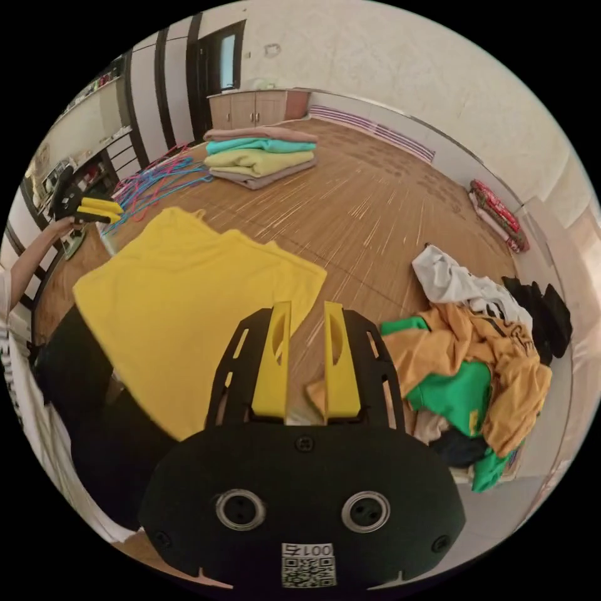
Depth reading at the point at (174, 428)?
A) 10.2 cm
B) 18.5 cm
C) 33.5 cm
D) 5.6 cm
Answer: B)
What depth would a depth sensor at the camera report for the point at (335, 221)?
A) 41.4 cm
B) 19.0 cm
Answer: A)
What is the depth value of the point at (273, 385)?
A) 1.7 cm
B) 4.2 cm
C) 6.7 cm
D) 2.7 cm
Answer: C)
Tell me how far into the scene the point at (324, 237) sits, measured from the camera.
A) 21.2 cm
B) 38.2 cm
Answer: B)
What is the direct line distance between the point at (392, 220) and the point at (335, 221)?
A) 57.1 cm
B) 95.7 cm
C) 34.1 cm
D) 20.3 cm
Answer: D)
